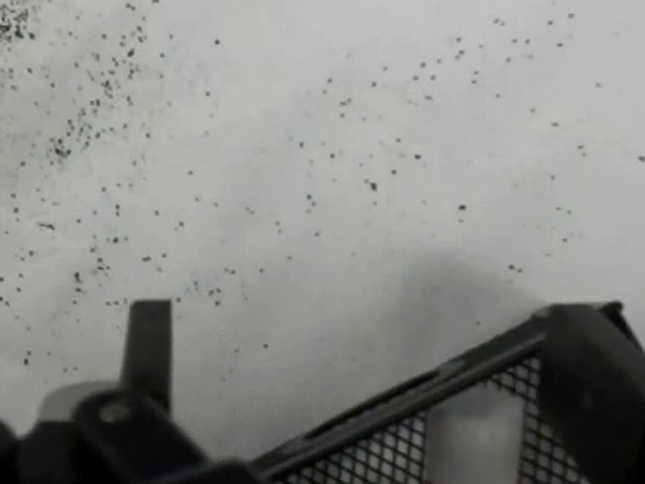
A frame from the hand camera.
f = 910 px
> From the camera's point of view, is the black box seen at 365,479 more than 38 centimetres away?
no
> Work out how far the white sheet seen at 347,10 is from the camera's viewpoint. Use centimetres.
around 24.0 centimetres
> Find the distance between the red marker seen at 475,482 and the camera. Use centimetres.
around 20.9 centimetres
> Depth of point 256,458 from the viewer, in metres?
around 0.223 metres
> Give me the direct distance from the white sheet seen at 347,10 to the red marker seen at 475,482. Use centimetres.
around 12.1 centimetres
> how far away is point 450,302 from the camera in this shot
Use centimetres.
around 23.5 centimetres
